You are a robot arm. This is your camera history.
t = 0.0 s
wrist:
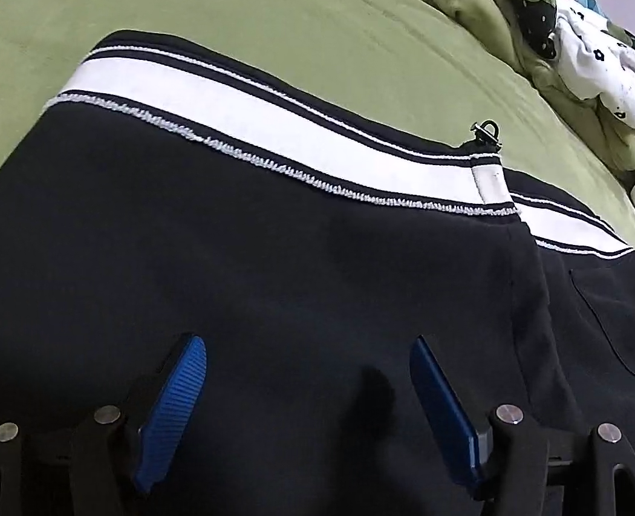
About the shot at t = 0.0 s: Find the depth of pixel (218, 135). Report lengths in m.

About 0.15 metres.

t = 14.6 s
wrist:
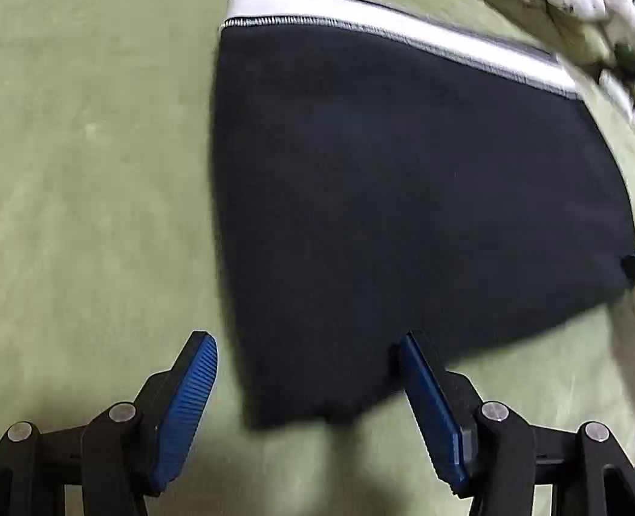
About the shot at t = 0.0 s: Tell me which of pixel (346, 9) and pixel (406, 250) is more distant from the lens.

Pixel (346, 9).

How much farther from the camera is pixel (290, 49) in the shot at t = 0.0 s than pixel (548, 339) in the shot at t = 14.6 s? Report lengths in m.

0.07 metres.

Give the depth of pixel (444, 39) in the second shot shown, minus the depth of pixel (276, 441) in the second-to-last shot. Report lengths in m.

0.14 metres.

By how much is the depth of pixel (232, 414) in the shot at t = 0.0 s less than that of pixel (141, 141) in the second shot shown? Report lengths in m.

0.07 metres.

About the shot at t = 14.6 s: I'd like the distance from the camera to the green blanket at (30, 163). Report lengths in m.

About 0.15 metres.

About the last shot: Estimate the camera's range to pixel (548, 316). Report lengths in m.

About 0.19 metres.

